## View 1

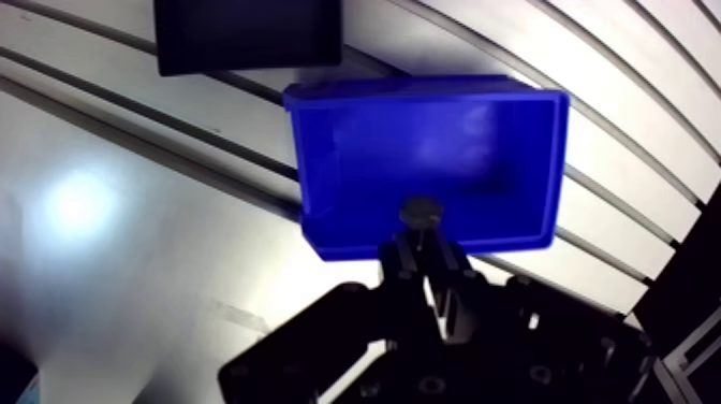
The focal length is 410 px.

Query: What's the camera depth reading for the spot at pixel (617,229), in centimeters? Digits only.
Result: 32
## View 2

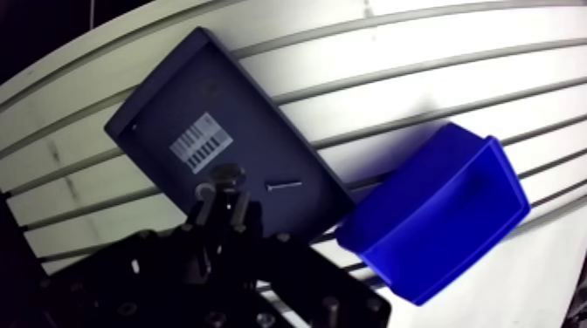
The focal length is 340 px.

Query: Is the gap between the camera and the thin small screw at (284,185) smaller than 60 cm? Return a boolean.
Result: true
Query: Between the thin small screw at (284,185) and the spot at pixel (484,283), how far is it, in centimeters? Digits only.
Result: 31
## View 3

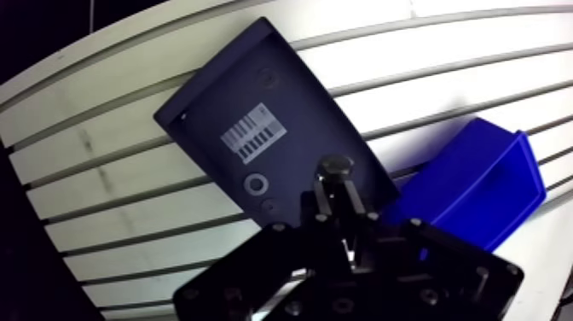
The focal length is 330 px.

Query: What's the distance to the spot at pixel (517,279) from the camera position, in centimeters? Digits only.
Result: 9
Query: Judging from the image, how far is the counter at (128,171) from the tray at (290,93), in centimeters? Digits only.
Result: 18
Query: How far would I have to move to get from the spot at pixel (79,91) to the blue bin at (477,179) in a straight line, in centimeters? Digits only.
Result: 38
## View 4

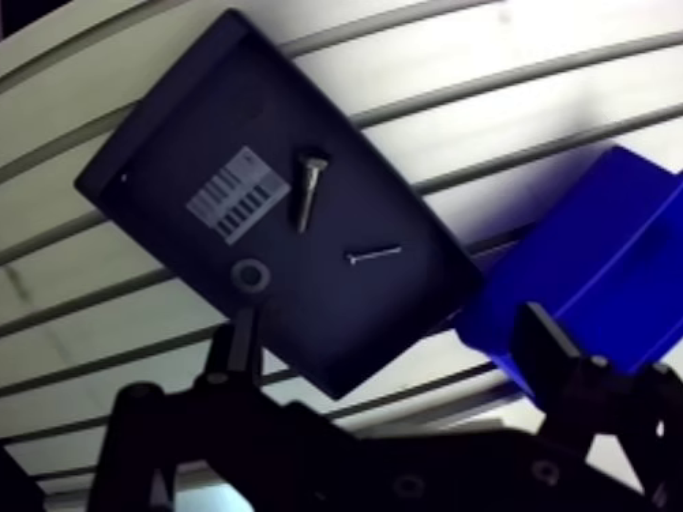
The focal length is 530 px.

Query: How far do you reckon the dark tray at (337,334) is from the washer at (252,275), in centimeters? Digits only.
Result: 7
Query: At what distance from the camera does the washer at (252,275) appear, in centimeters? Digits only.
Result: 31
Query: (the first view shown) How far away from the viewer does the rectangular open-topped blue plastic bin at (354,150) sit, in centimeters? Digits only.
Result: 30
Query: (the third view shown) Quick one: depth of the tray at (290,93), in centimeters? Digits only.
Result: 29
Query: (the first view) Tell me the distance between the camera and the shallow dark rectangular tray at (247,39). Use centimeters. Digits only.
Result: 26
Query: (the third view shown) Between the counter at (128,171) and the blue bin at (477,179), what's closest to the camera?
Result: blue bin
